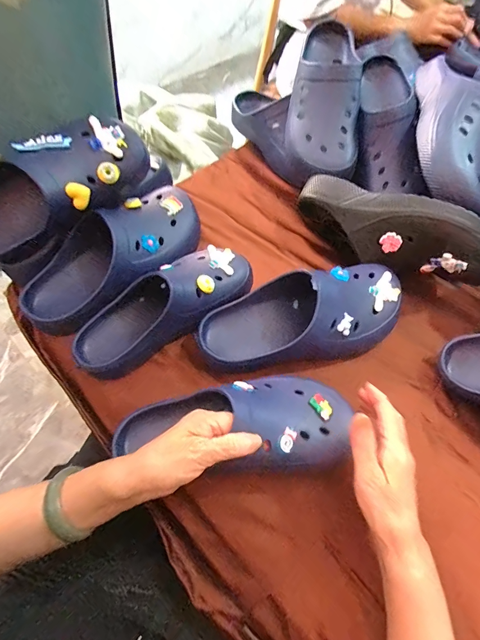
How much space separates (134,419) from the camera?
0.377m

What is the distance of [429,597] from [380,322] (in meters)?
0.284

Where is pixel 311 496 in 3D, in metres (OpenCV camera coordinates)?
(0.079, 0.194, 0.369)

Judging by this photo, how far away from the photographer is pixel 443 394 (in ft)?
1.462

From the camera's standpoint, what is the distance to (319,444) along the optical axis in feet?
1.118

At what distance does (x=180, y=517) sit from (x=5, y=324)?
1.036 meters

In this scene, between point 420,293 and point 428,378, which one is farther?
point 420,293

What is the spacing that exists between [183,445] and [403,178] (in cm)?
50.1

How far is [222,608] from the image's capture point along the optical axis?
0.340m

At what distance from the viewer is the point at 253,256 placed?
55.9 cm

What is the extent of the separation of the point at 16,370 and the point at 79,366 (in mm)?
818

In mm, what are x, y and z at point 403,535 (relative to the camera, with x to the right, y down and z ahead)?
(139, 183, 286)

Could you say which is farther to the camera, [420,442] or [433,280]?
[433,280]

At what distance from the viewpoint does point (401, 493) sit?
0.976 feet

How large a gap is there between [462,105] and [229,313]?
428 millimetres

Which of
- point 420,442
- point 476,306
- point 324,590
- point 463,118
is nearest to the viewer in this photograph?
point 324,590

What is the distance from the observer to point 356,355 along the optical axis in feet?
1.507

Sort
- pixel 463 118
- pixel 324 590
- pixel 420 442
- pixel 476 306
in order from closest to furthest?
pixel 324 590
pixel 420 442
pixel 463 118
pixel 476 306

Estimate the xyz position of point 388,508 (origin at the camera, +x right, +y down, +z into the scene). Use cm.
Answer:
(12.9, 16.4, 29.3)

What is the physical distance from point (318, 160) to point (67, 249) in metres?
0.408

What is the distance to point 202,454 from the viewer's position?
0.962 feet

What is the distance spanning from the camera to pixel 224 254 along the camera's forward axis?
47.4 centimetres

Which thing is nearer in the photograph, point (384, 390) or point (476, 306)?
point (384, 390)
